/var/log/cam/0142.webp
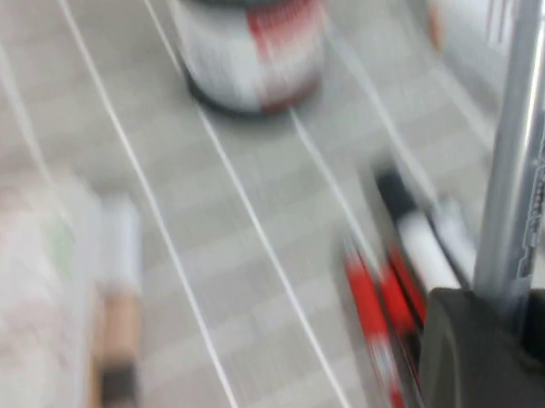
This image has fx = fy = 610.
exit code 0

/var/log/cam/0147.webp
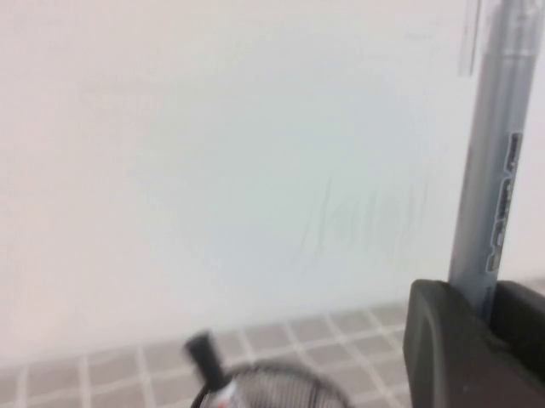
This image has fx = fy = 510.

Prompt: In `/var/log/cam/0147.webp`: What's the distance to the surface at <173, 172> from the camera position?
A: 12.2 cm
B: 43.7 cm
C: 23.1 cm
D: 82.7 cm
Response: B

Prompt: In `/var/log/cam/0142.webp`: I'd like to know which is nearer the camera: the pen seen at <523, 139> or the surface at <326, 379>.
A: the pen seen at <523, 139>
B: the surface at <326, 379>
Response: A

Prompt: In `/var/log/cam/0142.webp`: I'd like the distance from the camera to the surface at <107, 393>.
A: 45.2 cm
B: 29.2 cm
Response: B

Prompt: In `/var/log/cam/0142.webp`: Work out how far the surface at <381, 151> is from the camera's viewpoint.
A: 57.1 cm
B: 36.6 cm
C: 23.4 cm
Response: B

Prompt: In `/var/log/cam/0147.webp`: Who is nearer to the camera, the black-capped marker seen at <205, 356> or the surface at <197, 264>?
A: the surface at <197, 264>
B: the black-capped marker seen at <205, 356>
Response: B

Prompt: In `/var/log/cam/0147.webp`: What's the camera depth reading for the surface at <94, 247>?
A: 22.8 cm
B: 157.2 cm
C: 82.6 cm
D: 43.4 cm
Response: D

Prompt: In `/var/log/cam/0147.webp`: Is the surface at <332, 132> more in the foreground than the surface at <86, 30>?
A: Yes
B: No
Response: B

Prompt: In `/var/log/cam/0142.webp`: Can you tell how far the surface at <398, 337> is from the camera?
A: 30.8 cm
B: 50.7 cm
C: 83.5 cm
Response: A

